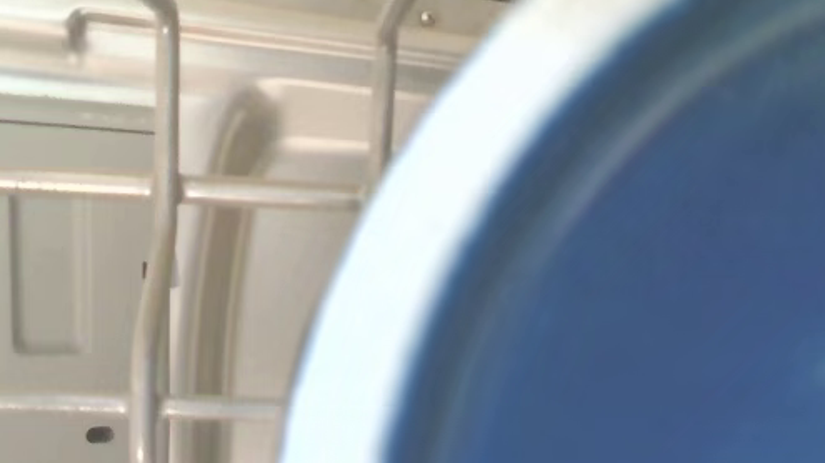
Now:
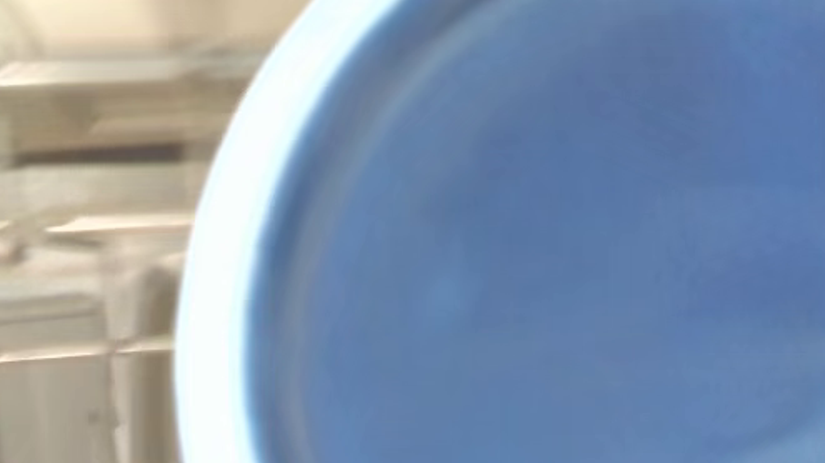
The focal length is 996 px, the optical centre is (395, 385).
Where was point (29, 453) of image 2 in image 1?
[57, 303]
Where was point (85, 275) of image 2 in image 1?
[160, 81]
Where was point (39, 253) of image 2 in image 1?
[104, 39]
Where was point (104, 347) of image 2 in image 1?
[168, 181]
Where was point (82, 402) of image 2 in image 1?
[133, 248]
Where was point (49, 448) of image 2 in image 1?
[83, 301]
